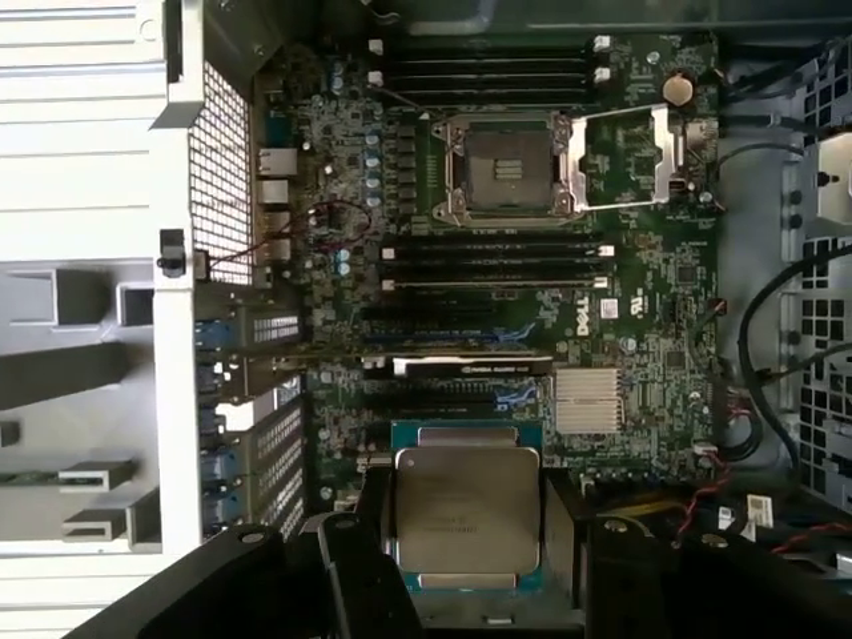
Query: At a constant speed, which of the heatsink or the cpu would the camera reach sooner if heading straight for it?
Result: the cpu
Query: Starting at the camera, which would the arm touch after the longer straight move, the heatsink or the cpu?
Result: the heatsink
